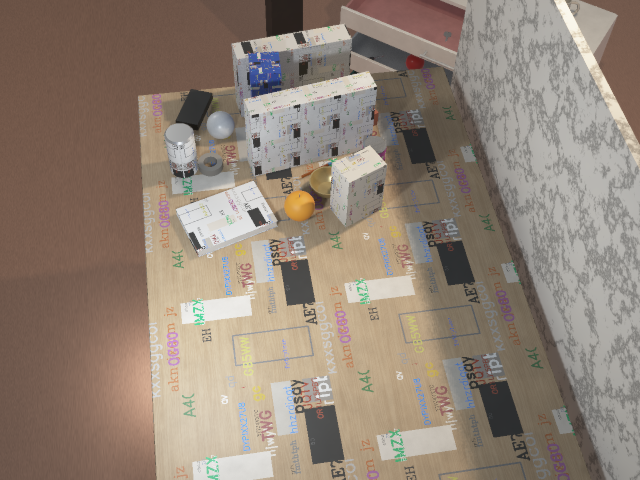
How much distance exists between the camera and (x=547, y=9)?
5.199ft

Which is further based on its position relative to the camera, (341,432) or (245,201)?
(245,201)

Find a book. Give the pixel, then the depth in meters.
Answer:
[226,218], 1.861 meters

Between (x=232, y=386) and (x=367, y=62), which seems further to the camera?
(x=367, y=62)

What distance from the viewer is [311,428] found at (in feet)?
5.23

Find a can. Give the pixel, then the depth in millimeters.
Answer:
[181, 150], 1872 millimeters

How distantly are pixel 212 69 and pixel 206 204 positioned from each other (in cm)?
176.5

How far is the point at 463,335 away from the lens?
1722mm

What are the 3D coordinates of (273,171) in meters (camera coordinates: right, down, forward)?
(-0.109, -0.161, 1.969)

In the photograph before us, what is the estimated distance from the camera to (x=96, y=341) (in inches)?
108.05

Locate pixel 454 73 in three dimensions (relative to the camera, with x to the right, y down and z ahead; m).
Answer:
(0.358, -0.443, 2.226)

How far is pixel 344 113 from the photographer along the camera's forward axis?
1.89 meters

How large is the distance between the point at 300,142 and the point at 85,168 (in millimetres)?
1520

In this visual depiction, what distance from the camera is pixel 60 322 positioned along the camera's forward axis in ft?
9.13

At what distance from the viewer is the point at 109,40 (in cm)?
361.0

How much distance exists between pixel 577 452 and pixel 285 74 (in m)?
1.07

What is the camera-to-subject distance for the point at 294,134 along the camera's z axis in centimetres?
189.1

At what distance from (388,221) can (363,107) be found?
0.27 m

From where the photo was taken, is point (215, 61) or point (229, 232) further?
point (215, 61)
